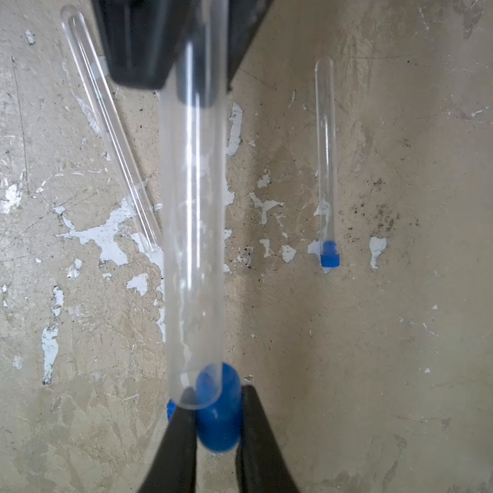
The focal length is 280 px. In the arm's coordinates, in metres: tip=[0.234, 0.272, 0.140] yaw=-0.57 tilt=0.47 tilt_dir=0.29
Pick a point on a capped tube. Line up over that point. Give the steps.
Capped tube: pixel (325, 150)
Where the gripper would land: (216, 403)
Gap right in the image ≈ 0.137 m
Gap up in the image ≈ 0.110 m
Image right, in the arm's axes = (cos(yaw), sin(yaw)) = (cos(-0.57), sin(-0.57)) = (0.842, -0.540)
Image up, in the arm's axes = (-sin(yaw), cos(yaw)) = (0.540, 0.842)
Move = gap right × image right + gap up × image up = 0.137 × (0.842, -0.540) + 0.110 × (0.540, 0.842) = (0.175, 0.019) m
Goal = tip + move = (0.234, 0.272) + (0.175, 0.019) = (0.409, 0.291) m
Length of the move = √(0.175² + 0.019²) = 0.176 m
Lined up to begin with (within 0.02 m)? 0.176 ≥ 0.02, so no
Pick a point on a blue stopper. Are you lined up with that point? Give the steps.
Blue stopper: pixel (218, 422)
Where the gripper would land: (216, 403)
Gap right in the image ≈ -0.005 m
Gap up in the image ≈ 0.005 m (measured in the arm's xy plane; from this camera angle, the point appears below the landing spot)
Image right, in the arm's axes = (cos(yaw), sin(yaw)) = (cos(-0.57), sin(-0.57)) = (0.842, -0.540)
Image up, in the arm's axes = (-sin(yaw), cos(yaw)) = (0.540, 0.842)
Move = gap right × image right + gap up × image up = -0.005 × (0.842, -0.540) + 0.005 × (0.540, 0.842) = (-0.002, 0.007) m
Goal = tip + move = (0.234, 0.272) + (-0.002, 0.007) = (0.232, 0.279) m
Length of the move = √((-0.002)² + 0.007²) = 0.007 m
Lined up (within 0.02 m)? 0.007 < 0.02, so yes
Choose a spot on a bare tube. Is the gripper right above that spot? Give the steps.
Bare tube: pixel (114, 127)
Where the gripper would land: (216, 403)
Gap right in the image ≈ -0.034 m
Gap up in the image ≈ 0.114 m
Image right, in the arm's axes = (cos(yaw), sin(yaw)) = (cos(-0.57), sin(-0.57)) = (0.842, -0.540)
Image up, in the arm's axes = (-sin(yaw), cos(yaw)) = (0.540, 0.842)
Move = gap right × image right + gap up × image up = -0.034 × (0.842, -0.540) + 0.114 × (0.540, 0.842) = (0.033, 0.114) m
Goal = tip + move = (0.234, 0.272) + (0.033, 0.114) = (0.267, 0.386) m
Length of the move = √(0.033² + 0.114²) = 0.119 m
Lined up (within 0.02 m)? 0.119 ≥ 0.02, so no
